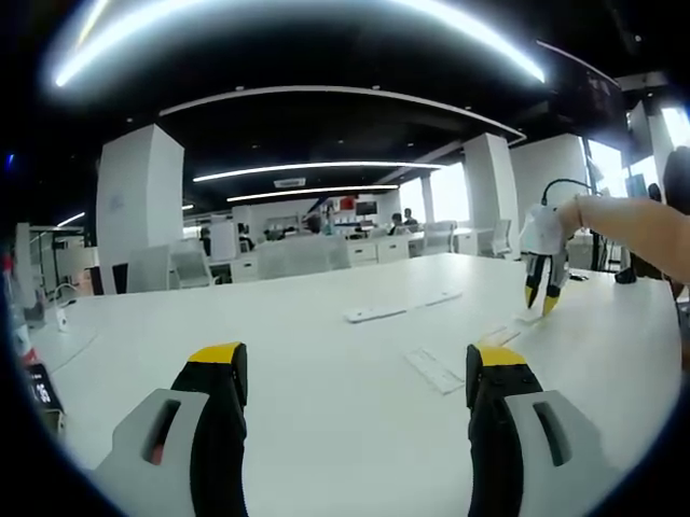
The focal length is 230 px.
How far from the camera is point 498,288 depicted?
24.17 inches

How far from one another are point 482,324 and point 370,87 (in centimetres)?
325.2

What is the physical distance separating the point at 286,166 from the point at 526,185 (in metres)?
5.349

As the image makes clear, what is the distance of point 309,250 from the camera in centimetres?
119.1

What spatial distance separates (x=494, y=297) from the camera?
0.542 m

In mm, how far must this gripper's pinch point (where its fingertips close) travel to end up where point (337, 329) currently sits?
402

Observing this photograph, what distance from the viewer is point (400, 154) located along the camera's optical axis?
15.599 ft

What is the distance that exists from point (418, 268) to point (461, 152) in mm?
4785

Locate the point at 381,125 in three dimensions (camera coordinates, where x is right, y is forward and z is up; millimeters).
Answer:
(477, 3554, 2321)

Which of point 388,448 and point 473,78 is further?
point 473,78

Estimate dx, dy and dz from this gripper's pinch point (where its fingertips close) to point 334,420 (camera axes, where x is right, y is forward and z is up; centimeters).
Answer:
(-2.0, 8.8, -13.6)

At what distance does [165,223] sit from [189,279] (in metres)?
0.896

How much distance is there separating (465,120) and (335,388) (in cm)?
441.9

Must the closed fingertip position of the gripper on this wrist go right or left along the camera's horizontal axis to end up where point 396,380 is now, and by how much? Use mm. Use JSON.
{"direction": "right", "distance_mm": 61}

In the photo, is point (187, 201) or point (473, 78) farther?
point (187, 201)

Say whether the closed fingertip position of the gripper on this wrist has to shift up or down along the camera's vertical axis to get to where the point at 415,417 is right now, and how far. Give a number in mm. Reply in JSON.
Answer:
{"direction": "down", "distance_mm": 127}

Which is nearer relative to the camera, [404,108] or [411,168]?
[404,108]

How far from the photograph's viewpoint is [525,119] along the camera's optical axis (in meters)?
2.730

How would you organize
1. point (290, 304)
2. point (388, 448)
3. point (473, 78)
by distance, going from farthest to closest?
point (473, 78), point (290, 304), point (388, 448)

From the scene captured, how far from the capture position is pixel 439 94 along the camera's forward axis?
2597 mm

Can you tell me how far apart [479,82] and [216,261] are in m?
4.263

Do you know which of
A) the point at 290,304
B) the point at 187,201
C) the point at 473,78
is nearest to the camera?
the point at 290,304

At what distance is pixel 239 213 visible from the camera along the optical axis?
17.048 feet

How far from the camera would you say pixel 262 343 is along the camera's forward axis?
0.450 m

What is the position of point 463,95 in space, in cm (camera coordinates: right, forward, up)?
(164.2, 252.3, 243.8)

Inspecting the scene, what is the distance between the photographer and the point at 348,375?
0.312 meters

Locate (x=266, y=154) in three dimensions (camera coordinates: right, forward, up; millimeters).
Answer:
(-1782, 4114, 2094)
